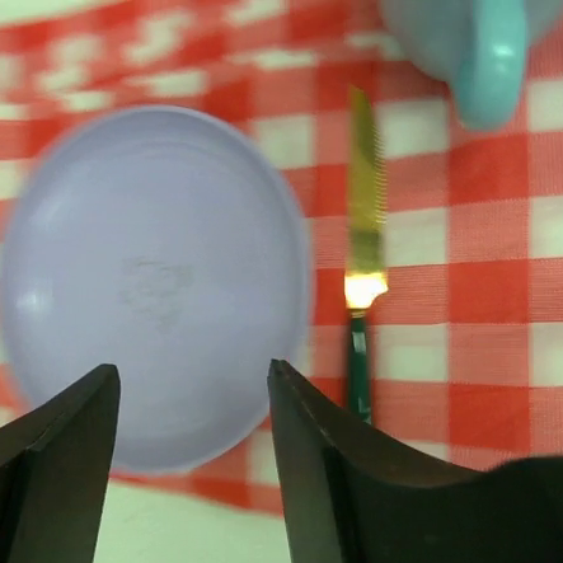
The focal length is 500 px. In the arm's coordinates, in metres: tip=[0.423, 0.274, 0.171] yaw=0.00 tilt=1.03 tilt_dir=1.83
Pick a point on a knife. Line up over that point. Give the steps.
Knife: pixel (365, 278)
Spot straight below the gripper: (293, 367)
Error right in the image ≈ 0.038 m
Error up in the image ≈ 0.043 m
Image right, in the arm's axes = (cos(yaw), sin(yaw)) = (cos(0.00), sin(0.00)) = (1.000, 0.000)
Image up, in the arm's axes = (-sin(yaw), cos(yaw)) = (0.000, 1.000)
Move = error right × image right + error up × image up = 0.038 × (1.000, 0.000) + 0.043 × (0.000, 1.000) = (0.038, 0.043) m
Goal = tip + move = (0.423, 0.274) + (0.038, 0.043) = (0.461, 0.317) m
Length of the move = √(0.038² + 0.043²) = 0.057 m
Lined up before the move (within 0.02 m)? 0.057 ≥ 0.02, so no
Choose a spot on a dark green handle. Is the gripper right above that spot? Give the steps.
Dark green handle: pixel (359, 400)
Spot straight below the gripper: (293, 367)
Error right in the image ≈ 0.033 m
Error up in the image ≈ -0.016 m
Image right, in the arm's axes = (cos(yaw), sin(yaw)) = (cos(0.00), sin(0.00)) = (1.000, 0.000)
Image up, in the arm's axes = (-sin(yaw), cos(yaw)) = (0.000, 1.000)
Move = error right × image right + error up × image up = 0.033 × (1.000, 0.000) + (-0.016) × (0.000, 1.000) = (0.033, -0.016) m
Goal = tip + move = (0.423, 0.274) + (0.033, -0.016) = (0.456, 0.258) m
Length of the move = √(0.033² + (-0.016)²) = 0.037 m
Lined up (within 0.02 m)? 0.037 ≥ 0.02, so no
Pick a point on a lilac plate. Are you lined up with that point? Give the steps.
Lilac plate: pixel (155, 259)
Spot straight below the gripper: (293, 367)
Error right in the image ≈ -0.078 m
Error up in the image ≈ 0.062 m
Image right, in the arm's axes = (cos(yaw), sin(yaw)) = (cos(0.00), sin(0.00)) = (1.000, 0.000)
Image up, in the arm's axes = (-sin(yaw), cos(yaw)) = (0.000, 1.000)
Move = error right × image right + error up × image up = -0.078 × (1.000, 0.000) + 0.062 × (0.000, 1.000) = (-0.078, 0.062) m
Goal = tip + move = (0.423, 0.274) + (-0.078, 0.062) = (0.345, 0.336) m
Length of the move = √((-0.078)² + 0.062²) = 0.100 m
Lined up (within 0.02 m)? 0.100 ≥ 0.02, so no
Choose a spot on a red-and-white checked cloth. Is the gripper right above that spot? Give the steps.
Red-and-white checked cloth: pixel (495, 318)
Spot straight below the gripper: (293, 367)
Error right in the image ≈ 0.093 m
Error up in the image ≈ 0.021 m
Image right, in the arm's axes = (cos(yaw), sin(yaw)) = (cos(0.00), sin(0.00)) = (1.000, 0.000)
Image up, in the arm's axes = (-sin(yaw), cos(yaw)) = (0.000, 1.000)
Move = error right × image right + error up × image up = 0.093 × (1.000, 0.000) + 0.021 × (0.000, 1.000) = (0.093, 0.021) m
Goal = tip + move = (0.423, 0.274) + (0.093, 0.021) = (0.516, 0.295) m
Length of the move = √(0.093² + 0.021²) = 0.095 m
Lined up (within 0.02 m)? 0.095 ≥ 0.02, so no
